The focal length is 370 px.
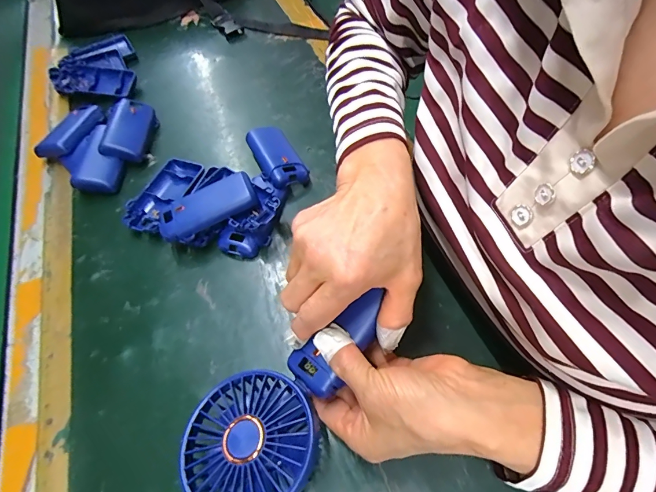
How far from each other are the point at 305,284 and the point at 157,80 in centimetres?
48.2

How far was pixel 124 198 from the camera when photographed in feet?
1.407

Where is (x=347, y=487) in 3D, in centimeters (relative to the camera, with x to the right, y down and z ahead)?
(1.4, 16.6, 25.3)

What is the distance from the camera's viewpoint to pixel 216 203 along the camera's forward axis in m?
0.356

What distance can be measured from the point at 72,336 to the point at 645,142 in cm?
42.5

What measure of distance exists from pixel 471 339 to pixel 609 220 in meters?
0.158

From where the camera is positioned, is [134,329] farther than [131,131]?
No

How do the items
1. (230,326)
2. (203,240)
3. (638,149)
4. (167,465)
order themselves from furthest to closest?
(203,240)
(230,326)
(167,465)
(638,149)

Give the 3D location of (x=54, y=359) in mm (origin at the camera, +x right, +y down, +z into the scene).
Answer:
(-227, 95, 328)

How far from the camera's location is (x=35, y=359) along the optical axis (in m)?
0.330

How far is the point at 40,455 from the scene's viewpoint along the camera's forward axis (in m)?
0.286

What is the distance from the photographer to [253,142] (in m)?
0.428

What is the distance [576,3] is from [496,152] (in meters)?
0.081

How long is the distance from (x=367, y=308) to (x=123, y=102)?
1.379 feet

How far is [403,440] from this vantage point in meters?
0.203

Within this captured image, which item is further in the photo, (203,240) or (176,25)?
(176,25)

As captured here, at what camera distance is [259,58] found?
54.9 cm

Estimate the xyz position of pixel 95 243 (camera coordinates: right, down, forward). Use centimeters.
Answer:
(-23.6, -0.2, 39.7)

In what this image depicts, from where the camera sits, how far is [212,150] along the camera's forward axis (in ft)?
1.471

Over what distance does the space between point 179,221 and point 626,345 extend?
34.1cm

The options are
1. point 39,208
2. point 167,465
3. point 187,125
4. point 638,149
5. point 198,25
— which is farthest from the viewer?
point 198,25

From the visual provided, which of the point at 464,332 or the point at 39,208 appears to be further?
the point at 39,208

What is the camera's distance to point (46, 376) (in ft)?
1.042
